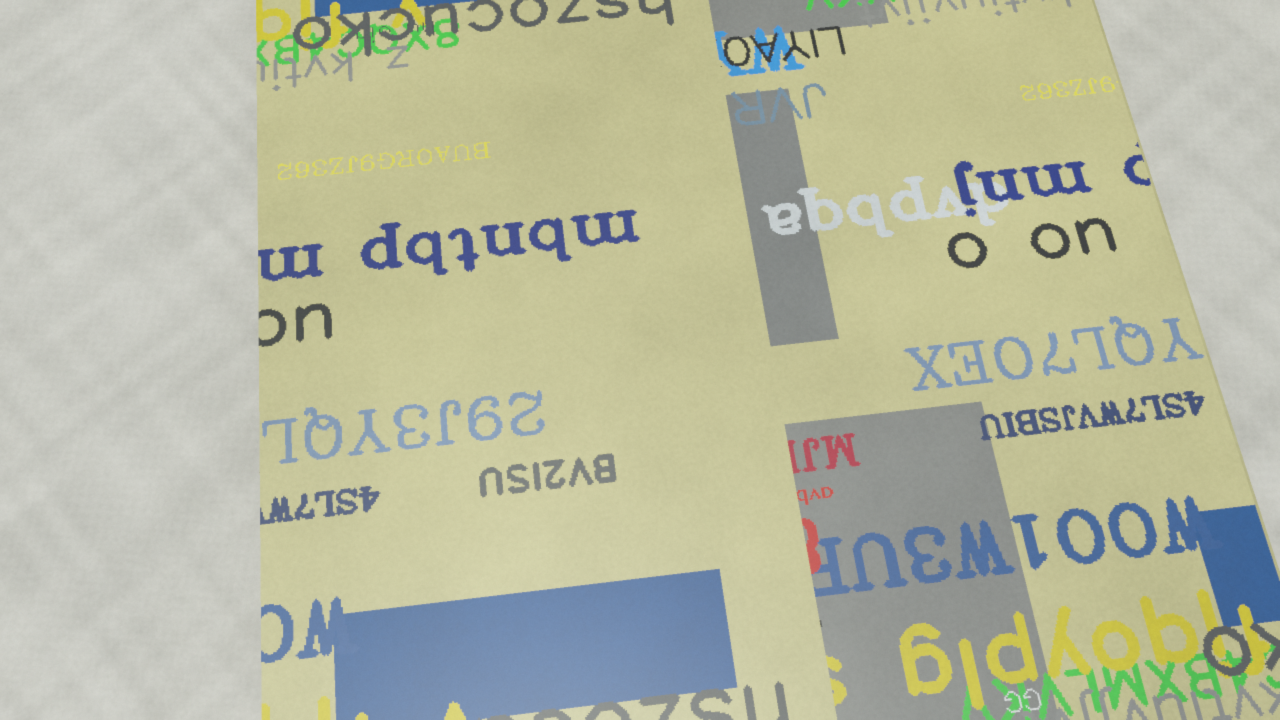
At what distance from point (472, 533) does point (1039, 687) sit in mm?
97

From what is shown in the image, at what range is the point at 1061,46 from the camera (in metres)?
0.294

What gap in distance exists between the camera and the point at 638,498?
0.253 m

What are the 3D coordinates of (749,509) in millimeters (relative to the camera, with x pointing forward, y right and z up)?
(252, 19, -26)

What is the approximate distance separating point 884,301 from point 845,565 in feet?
0.169

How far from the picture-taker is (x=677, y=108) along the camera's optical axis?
289 mm

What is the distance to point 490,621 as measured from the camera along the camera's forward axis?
244 mm

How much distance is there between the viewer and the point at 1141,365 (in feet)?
0.864

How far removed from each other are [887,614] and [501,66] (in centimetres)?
13.2

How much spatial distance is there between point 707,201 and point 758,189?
0.010 m

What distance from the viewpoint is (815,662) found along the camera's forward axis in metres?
0.240

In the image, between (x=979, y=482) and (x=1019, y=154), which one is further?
(x=1019, y=154)

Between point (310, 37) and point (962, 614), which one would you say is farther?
point (310, 37)

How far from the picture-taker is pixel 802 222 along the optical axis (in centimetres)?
27.7

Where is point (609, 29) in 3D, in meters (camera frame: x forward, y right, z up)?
(0.297, -0.006, 0.067)

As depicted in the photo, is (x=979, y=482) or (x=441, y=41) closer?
(x=979, y=482)

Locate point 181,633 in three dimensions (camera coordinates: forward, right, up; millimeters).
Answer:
(262, -82, -49)

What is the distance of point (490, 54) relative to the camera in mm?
295

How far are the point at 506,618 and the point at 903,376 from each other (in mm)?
82

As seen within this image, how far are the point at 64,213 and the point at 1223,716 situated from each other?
238mm

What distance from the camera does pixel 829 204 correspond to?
27.9 centimetres
